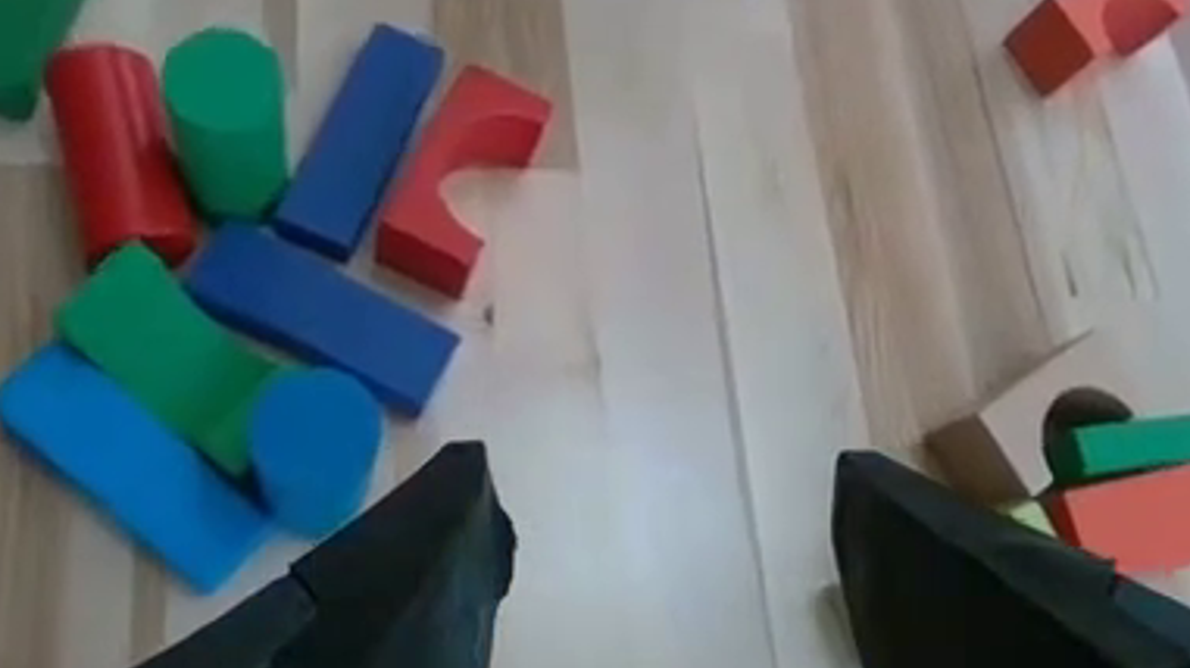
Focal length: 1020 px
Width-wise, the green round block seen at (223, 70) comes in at 2.7 centimeters.
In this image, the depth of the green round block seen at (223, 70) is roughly 25.3 centimeters.
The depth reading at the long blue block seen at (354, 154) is 30.3 centimeters.
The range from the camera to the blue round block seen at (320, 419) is 22.9 centimeters.
